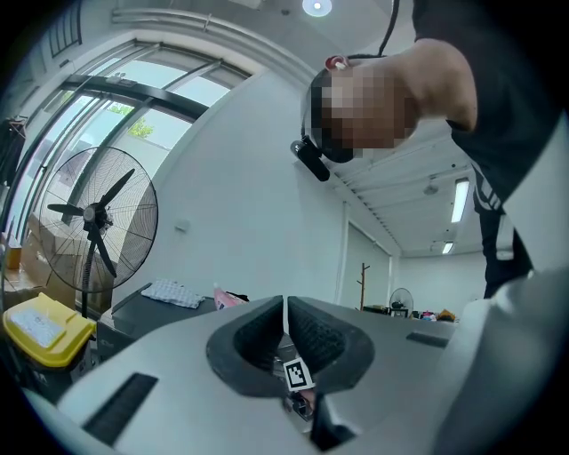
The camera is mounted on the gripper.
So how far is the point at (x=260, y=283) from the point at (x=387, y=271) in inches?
approximately 167.8 inches

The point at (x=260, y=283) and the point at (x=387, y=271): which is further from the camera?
the point at (x=387, y=271)

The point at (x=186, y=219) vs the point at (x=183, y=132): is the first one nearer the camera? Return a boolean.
true

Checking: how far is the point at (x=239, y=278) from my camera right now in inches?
approximately 42.3 inches

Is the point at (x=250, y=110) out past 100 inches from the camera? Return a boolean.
false

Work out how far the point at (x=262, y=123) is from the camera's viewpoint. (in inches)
approximately 56.0 inches

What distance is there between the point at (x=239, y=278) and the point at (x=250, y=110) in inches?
approximately 76.1 inches

